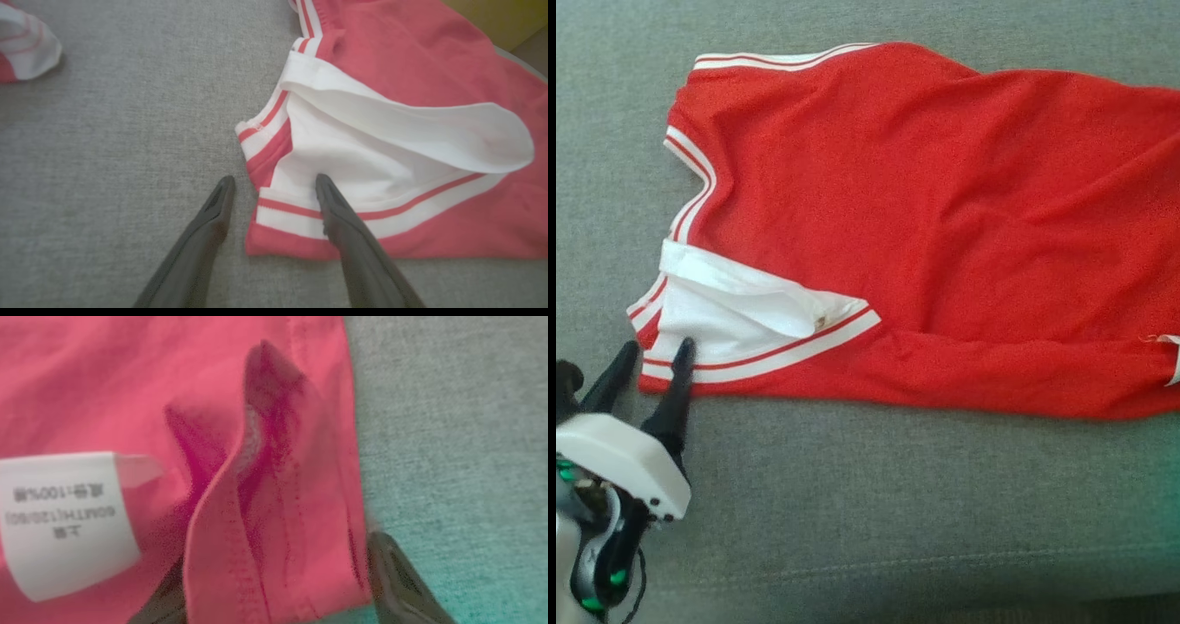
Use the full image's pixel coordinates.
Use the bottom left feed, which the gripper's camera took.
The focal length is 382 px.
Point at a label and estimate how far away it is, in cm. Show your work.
Position in the image: (65, 520)
Opposite edges: (48, 455), (80, 589)
Size in pixels = sqrt((80 - 48)**2 + (589 - 455)**2) = 138 px
True size ~ 3.0 cm
Depth = focal length * true size / size in pixels = 382 * 3.0 / 138 = 8.3 cm
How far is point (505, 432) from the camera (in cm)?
10.1
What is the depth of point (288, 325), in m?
0.114
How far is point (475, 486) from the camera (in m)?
0.099
